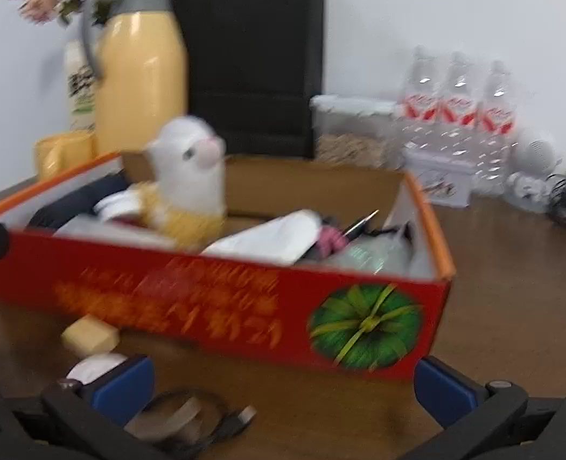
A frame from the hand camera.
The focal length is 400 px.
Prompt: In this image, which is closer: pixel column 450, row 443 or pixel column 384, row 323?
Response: Pixel column 450, row 443.

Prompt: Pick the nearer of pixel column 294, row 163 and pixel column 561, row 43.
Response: Pixel column 294, row 163.

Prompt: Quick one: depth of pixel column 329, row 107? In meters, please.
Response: 0.534 metres.

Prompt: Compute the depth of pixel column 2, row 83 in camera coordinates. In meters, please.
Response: 0.855 metres.

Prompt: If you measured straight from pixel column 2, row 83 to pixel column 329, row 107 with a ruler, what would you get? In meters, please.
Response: 0.927 metres.

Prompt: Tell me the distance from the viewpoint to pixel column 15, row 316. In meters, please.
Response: 0.247 metres.

